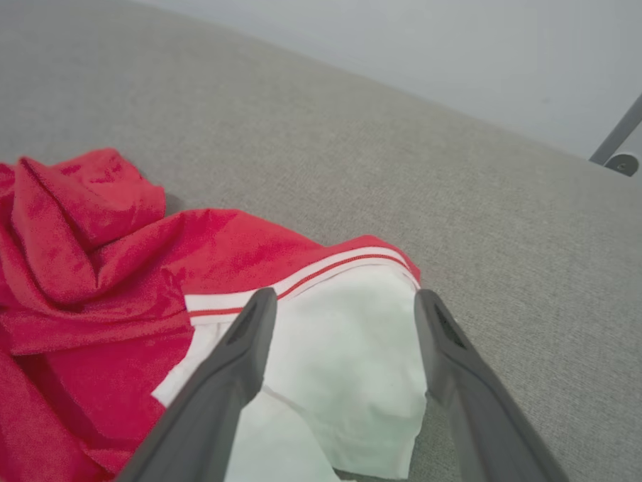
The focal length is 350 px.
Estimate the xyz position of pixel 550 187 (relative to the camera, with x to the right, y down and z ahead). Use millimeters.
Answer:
(208, -49, 304)

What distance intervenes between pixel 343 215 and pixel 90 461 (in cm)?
20.0

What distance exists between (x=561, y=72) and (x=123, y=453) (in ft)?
1.927

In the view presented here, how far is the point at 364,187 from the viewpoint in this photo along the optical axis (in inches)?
11.04

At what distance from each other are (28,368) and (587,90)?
624 millimetres

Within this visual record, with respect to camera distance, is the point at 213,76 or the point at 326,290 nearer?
the point at 326,290

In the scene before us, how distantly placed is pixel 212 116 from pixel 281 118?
0.207 ft

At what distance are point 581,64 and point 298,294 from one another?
484mm

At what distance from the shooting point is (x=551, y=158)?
1.091ft

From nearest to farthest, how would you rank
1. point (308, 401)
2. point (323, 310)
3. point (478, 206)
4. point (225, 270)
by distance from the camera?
point (308, 401) < point (323, 310) < point (225, 270) < point (478, 206)

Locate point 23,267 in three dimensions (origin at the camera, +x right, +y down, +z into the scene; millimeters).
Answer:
(-160, 14, 192)

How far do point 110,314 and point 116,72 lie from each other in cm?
29.7

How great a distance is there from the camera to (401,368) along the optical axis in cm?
16.0

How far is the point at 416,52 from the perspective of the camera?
51.2 cm

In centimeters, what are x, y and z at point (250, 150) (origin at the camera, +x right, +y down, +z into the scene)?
(-6.0, -7.6, 29.8)

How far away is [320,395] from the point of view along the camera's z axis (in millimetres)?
160

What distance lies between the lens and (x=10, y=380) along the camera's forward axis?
0.176m

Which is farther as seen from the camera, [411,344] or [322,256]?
[322,256]

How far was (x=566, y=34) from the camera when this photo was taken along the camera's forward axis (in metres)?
0.403

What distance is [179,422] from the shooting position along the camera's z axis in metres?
0.066

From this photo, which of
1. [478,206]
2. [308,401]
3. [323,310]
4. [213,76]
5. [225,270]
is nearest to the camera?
[308,401]

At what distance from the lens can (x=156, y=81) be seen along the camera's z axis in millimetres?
358

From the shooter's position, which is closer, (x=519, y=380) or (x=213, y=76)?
(x=519, y=380)
